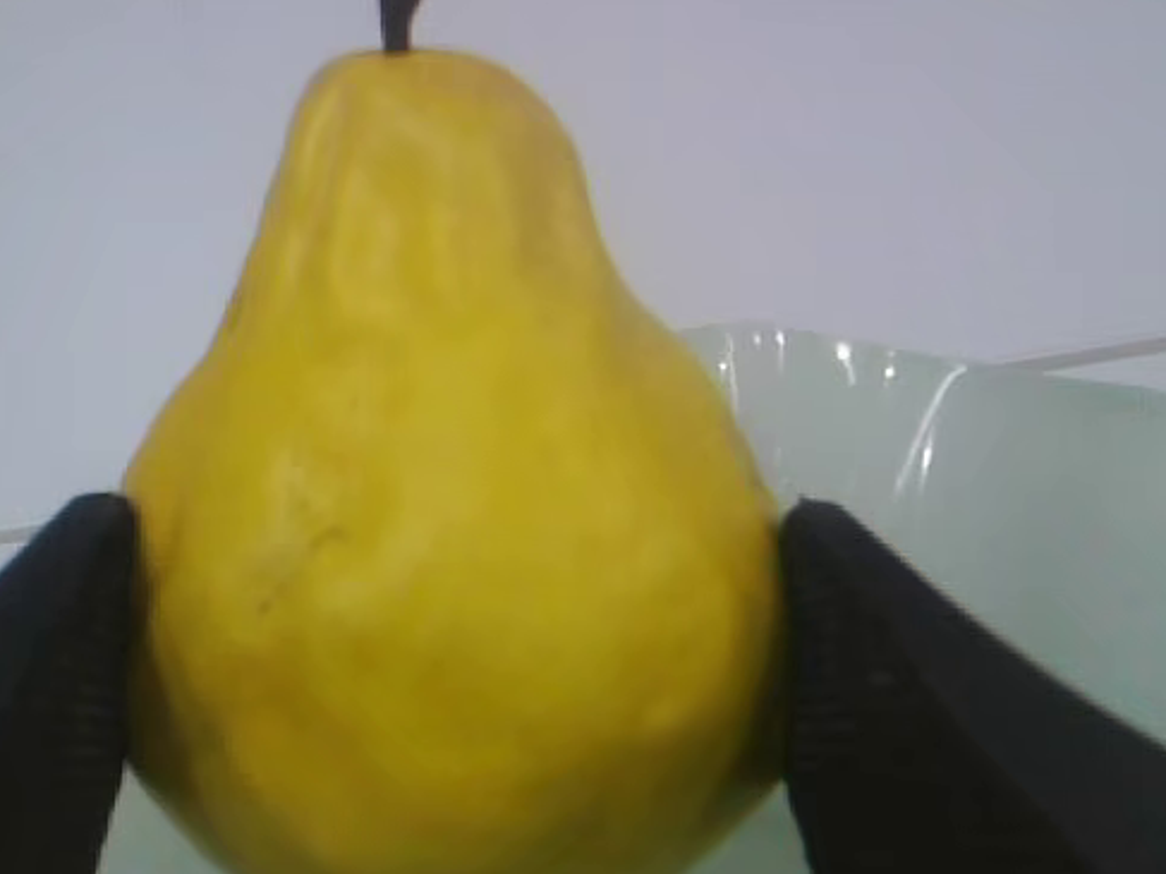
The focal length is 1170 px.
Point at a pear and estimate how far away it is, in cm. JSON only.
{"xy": [463, 618], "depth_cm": 8.7}
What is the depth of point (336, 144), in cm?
10.2
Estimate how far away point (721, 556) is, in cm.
9.8
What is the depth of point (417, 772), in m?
0.086
